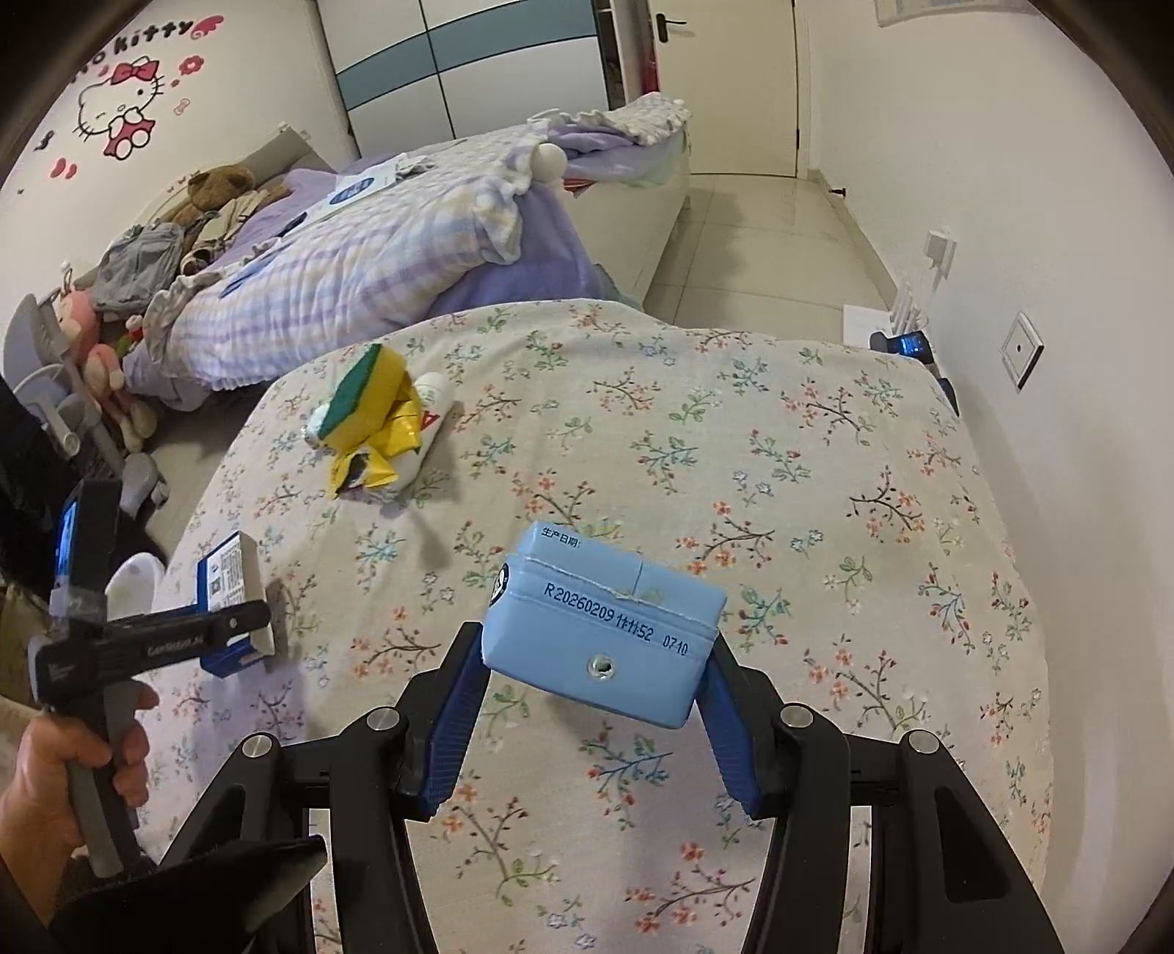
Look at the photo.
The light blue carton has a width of 3.5 cm.
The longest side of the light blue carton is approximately 5.1 cm.
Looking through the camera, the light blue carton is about 9.8 cm away.
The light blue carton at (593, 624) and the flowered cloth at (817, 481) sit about 23.9 cm from each other.
